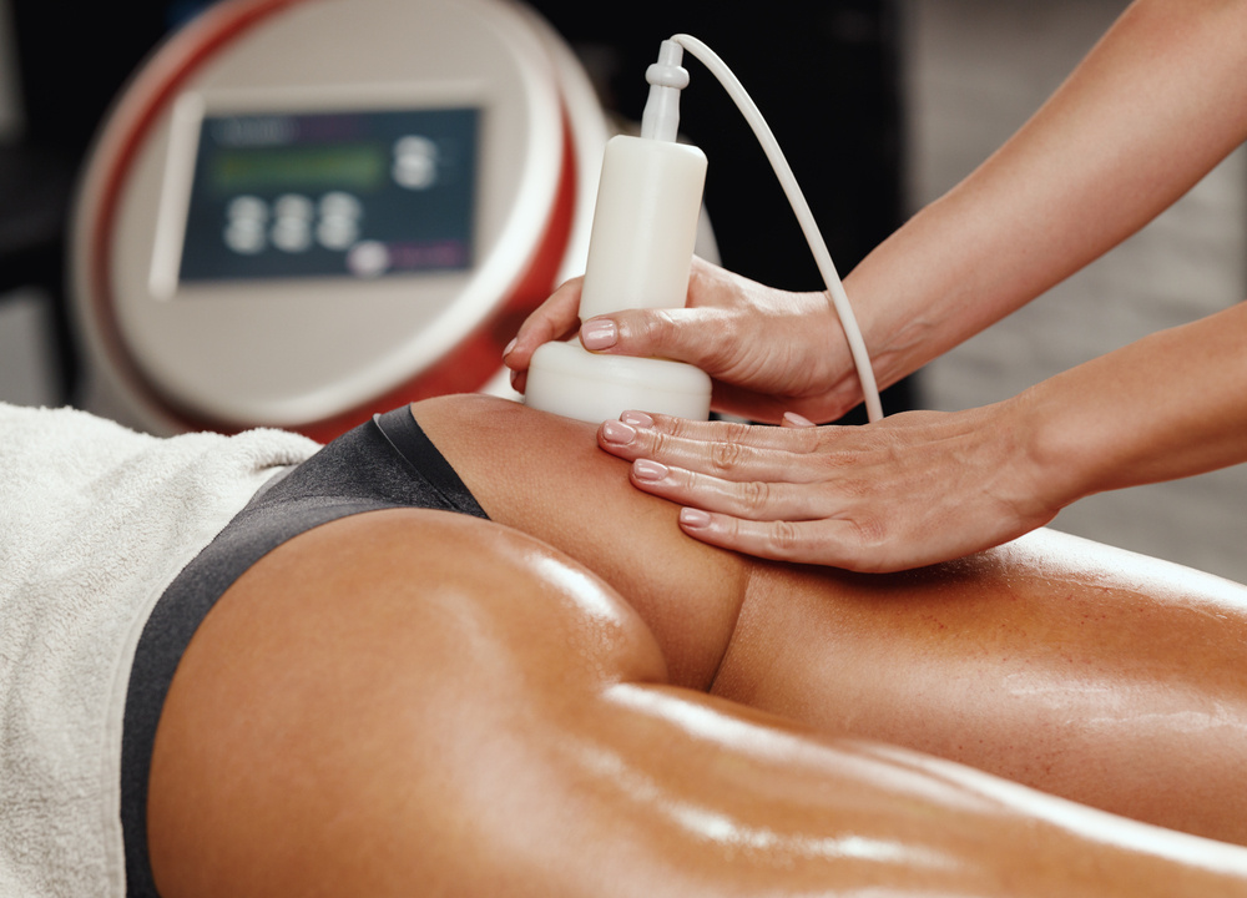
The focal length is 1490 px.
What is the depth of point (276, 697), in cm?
41.5
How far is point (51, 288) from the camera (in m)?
1.053
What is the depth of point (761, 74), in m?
1.014
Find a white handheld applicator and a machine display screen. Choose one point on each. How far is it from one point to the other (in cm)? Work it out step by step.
White handheld applicator: at (636, 266), depth ≈ 56.6 cm
Machine display screen: at (332, 193), depth ≈ 89.9 cm
Offset across the image ≈ 20.0 cm
Depth offset = 89.9 - 56.6 = 33.3 cm
Total distance = sqrt(offset across the image^2 + depth offset^2) = sqrt(20.0^2 + 33.3^2) = 38.8 cm
